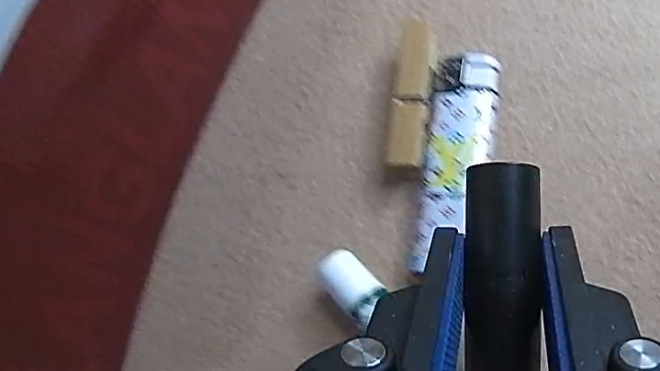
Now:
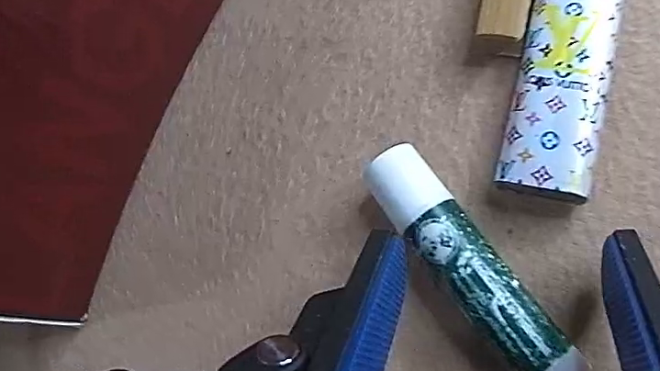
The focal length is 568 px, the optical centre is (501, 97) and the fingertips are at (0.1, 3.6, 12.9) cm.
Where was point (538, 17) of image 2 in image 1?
[430, 146]
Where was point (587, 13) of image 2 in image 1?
[466, 139]
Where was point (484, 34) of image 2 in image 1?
[392, 163]
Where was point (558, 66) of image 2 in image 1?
[447, 183]
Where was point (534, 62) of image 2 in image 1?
[430, 182]
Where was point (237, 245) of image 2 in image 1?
[232, 335]
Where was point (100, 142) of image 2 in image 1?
[114, 264]
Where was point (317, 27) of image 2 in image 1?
[270, 164]
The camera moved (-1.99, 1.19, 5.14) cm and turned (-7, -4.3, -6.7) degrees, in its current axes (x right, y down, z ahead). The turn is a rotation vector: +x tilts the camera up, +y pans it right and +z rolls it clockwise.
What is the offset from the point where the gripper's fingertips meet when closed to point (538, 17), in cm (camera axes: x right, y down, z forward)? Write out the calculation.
In image 1: (430, 146)
Lens distortion: small
With the camera's turn undone = (430, 146) rotated by (7, 4.3, 6.7) degrees = (472, 70)
Parallax in x = 472 - 538 = -66 px
Pixels from centre = 472 - 501 = -29 px
Depth = (focal length * move right - pixels from centre * move ahead) / parallax = (568 * (-1.99) - (-29) * 5.14) / (-66) = (-1130.32 - (-149.06)) / (-66) = -981.26 / (-66) = 14.9 cm
Right of the camera = (x - centre x) * depth / focal length = (538 - 501) * 14.9 / 568 = 1.0 cm
Down from the camera = (y - centre y) * depth / focal length = (17 - 97) * 14.9 / 568 = -2.1 cm
Offset = (right, down, depth) - fingertips = (1.0, -2.1, 14.9) - (0.1, 3.6, 12.9) = (0.9, -5.7, 2.0) cm
Is that point where the fingertips would close? no
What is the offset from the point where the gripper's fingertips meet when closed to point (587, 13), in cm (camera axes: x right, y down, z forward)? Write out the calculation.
In image 1: (466, 139)
Lens distortion: small
With the camera's turn undone = (466, 139) rotated by (7, 4.3, 6.7) degrees = (508, 68)
Parallax in x = 508 - 587 = -79 px
Pixels from centre = 508 - 501 = 7 px
Depth = (focal length * move right - pixels from centre * move ahead) / parallax = (568 * (-1.99) - 7 * 5.14) / (-79) = (-1130.32 - 35.98) / (-79) = -1166.3 / (-79) = 14.8 cm
Right of the camera = (x - centre x) * depth / focal length = (587 - 501) * 14.8 / 568 = 2.2 cm
Down from the camera = (y - centre y) * depth / focal length = (13 - 97) * 14.8 / 568 = -2.2 cm
Offset = (right, down, depth) - fingertips = (2.2, -2.2, 14.8) - (0.1, 3.6, 12.9) = (2.1, -5.8, 1.9) cm
Is that point where the fingertips would close? no
